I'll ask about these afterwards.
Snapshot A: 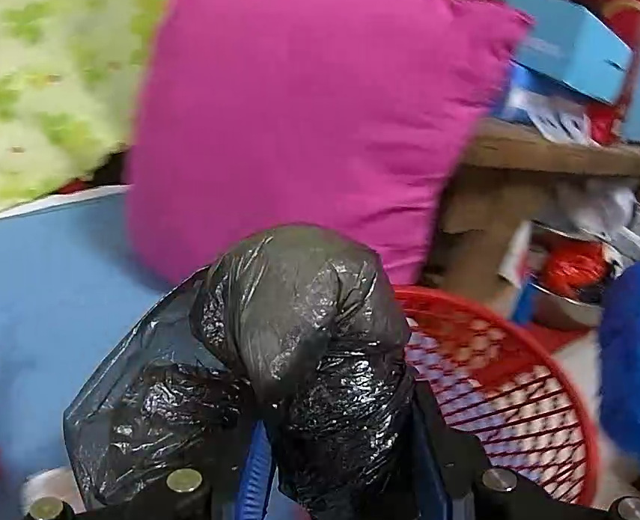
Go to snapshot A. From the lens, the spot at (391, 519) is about 0.11 metres away.
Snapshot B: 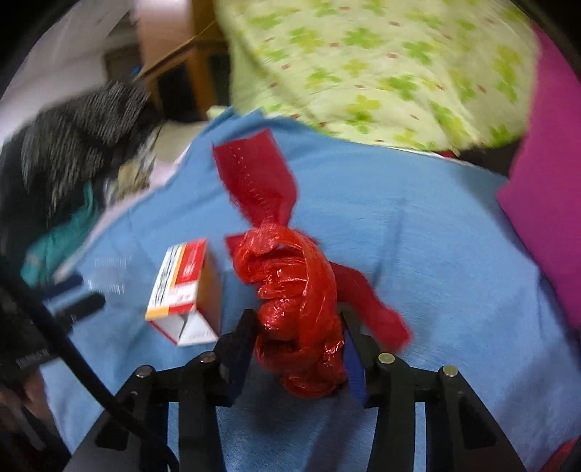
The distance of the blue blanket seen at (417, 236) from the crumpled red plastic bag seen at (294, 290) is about 0.17 metres.
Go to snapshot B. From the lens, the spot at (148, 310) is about 0.14 metres away.
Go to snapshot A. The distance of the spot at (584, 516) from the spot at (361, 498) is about 0.06 metres.
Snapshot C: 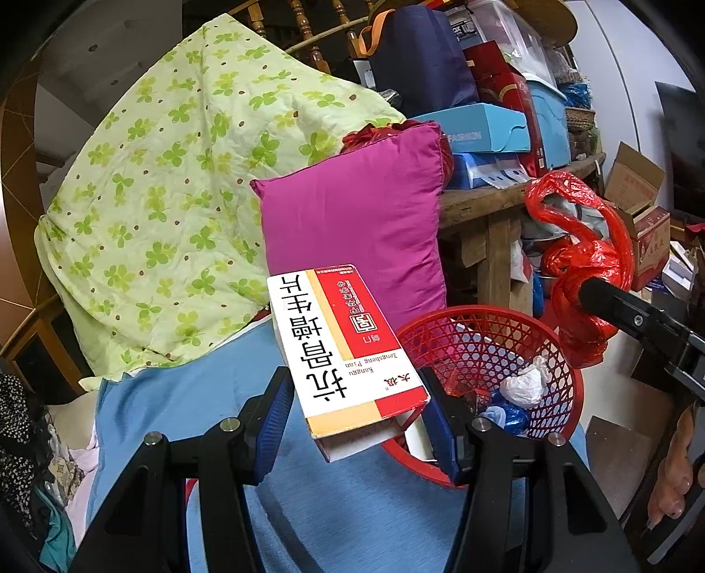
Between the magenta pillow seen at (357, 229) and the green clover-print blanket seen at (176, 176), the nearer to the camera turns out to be the magenta pillow.
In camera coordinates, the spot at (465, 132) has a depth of 0.46 metres.
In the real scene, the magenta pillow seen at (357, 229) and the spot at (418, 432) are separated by 0.26 metres, point to point.
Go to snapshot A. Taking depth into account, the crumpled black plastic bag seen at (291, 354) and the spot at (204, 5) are 0.41 metres apart.
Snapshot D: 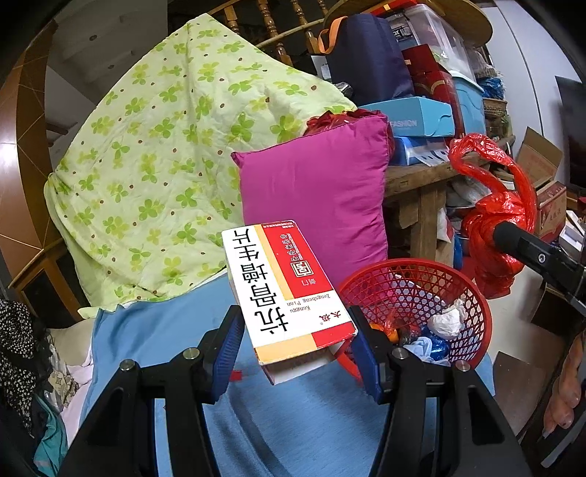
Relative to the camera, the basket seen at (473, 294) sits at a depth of 0.25 metres.
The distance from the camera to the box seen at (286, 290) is 0.10 metres.
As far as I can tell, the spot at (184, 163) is 0.90 metres from the camera.
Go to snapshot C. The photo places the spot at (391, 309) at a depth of 0.38 metres.
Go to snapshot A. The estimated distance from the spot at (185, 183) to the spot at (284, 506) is 0.31 metres.
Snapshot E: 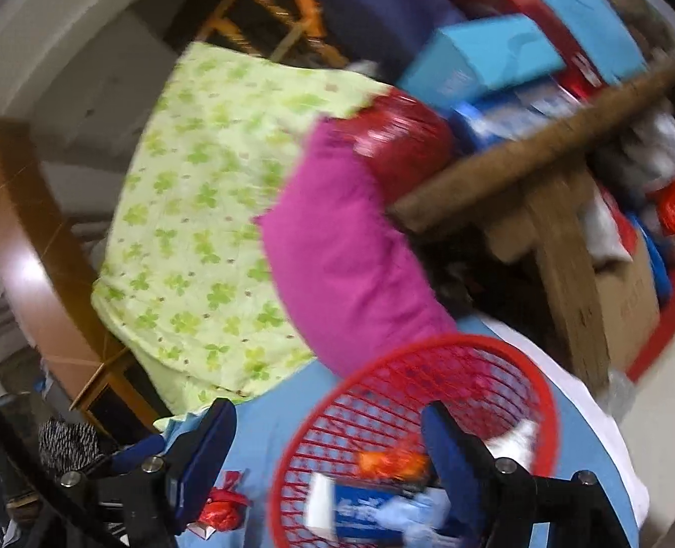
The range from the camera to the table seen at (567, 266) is 0.40 metres.
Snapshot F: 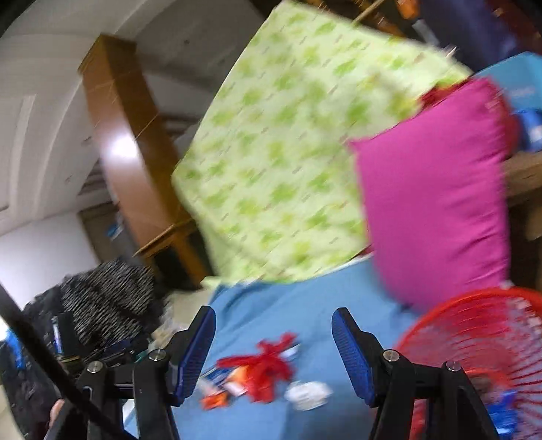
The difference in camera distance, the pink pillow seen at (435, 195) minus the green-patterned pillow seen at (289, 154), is -0.83 metres.
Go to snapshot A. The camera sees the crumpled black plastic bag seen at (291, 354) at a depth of 0.11 metres.
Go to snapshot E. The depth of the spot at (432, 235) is 0.37 metres.
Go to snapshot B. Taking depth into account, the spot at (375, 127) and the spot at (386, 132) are 0.04 metres apart.
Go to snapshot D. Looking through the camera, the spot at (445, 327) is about 0.27 metres away.
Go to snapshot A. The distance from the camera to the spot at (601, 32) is 0.47 metres.
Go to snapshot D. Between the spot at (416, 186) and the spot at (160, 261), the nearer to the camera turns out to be the spot at (416, 186).
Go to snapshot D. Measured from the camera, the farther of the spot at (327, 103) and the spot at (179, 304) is the spot at (179, 304).
